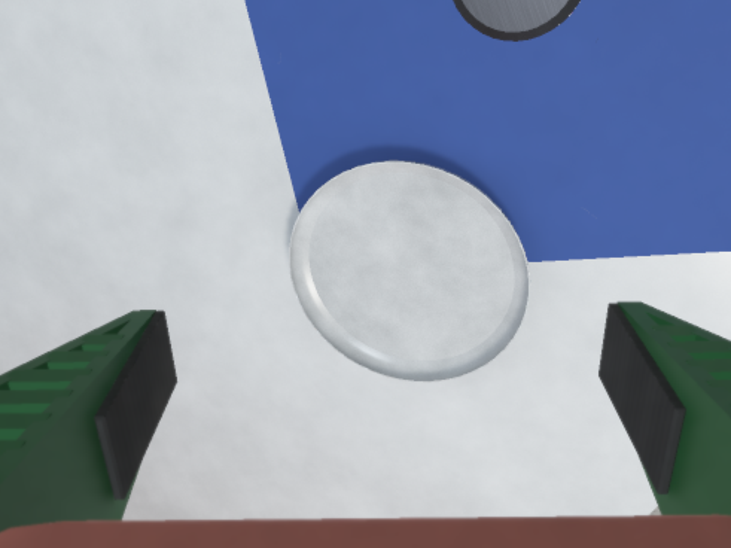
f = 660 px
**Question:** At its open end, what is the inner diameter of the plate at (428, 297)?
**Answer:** ~17 cm

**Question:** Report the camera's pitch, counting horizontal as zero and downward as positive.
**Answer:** ~57°

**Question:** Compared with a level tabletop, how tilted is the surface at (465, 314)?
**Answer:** ~0°

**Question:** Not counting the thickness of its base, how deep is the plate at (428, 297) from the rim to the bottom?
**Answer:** ~1 cm

